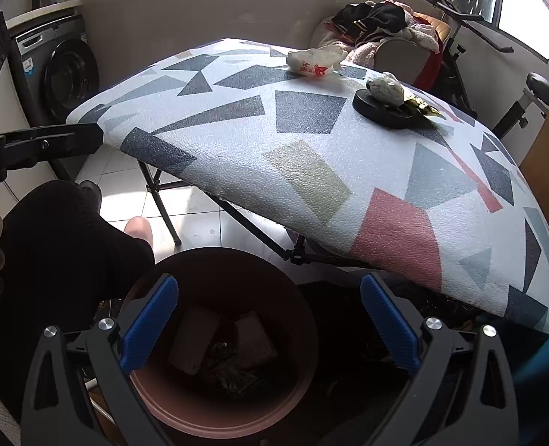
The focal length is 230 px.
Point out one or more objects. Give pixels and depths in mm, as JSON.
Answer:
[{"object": "brown bin", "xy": [221, 350], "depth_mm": 366}]

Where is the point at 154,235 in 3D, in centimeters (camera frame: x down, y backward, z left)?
(4.6, -70.7, 40.6)

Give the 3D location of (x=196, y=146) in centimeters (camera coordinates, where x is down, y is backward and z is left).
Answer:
(-7.5, -20.8, 7.6)

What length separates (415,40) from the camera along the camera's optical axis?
586 mm

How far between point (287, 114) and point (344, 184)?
0.125 metres

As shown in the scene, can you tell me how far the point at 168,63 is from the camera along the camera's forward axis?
402 mm

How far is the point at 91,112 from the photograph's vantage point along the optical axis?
0.873 feet

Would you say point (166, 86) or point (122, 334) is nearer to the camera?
point (122, 334)

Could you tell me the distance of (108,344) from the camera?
54mm

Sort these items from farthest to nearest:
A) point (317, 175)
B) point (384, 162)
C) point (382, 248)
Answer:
1. point (384, 162)
2. point (317, 175)
3. point (382, 248)

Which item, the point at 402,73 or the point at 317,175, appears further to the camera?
the point at 402,73

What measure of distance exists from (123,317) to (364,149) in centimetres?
24.7

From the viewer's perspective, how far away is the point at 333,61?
1.062 feet

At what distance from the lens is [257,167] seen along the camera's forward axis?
0.631 ft

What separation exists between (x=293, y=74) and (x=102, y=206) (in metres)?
0.871

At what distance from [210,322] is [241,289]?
8.8 cm

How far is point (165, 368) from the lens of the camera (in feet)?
0.936

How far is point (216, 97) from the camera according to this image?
27.8cm
